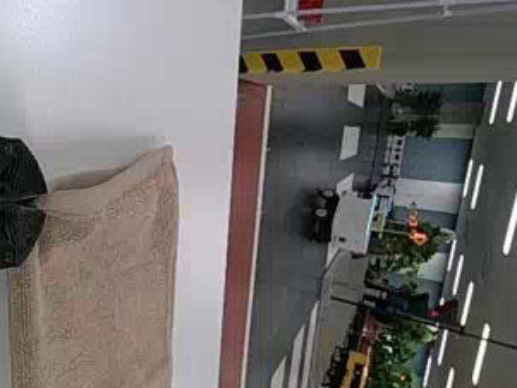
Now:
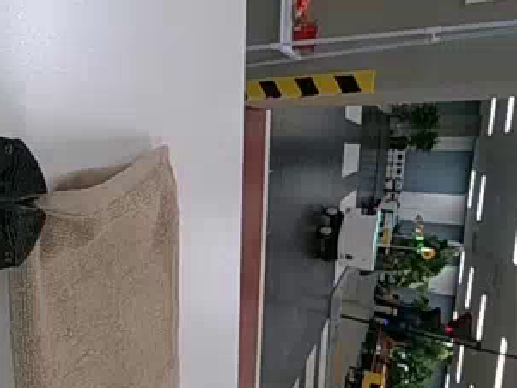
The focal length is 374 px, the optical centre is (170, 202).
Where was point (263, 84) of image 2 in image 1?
[265, 57]
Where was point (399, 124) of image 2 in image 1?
[401, 109]
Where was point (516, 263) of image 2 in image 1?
[506, 252]
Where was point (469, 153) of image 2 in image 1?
[469, 141]
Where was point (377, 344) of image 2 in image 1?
[363, 326]
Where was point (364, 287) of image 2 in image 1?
[356, 270]
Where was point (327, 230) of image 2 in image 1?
[322, 212]
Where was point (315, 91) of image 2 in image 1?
[318, 66]
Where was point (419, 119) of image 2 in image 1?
[422, 105]
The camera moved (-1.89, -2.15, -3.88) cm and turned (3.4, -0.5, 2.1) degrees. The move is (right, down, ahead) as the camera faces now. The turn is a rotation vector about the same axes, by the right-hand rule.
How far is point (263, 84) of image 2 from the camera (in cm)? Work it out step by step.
Match in image 1: (265, 57)
Lens distortion: small
With the camera's turn undone = (265, 57) rotated by (-3.4, 0.5, -2.1) degrees = (262, 78)
Parallax in y = 78 − 84 = -6 px, too small to triangulate
Depth ≈ 197.3 cm
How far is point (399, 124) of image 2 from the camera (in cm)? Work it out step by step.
Match in image 1: (401, 109)
Lens distortion: small
With the camera's turn undone = (401, 109) rotated by (-3.4, 0.5, -2.1) degrees = (399, 123)
Parallax in y = 123 − 124 = -1 px, too small to triangulate
Depth ≈ 1277.1 cm
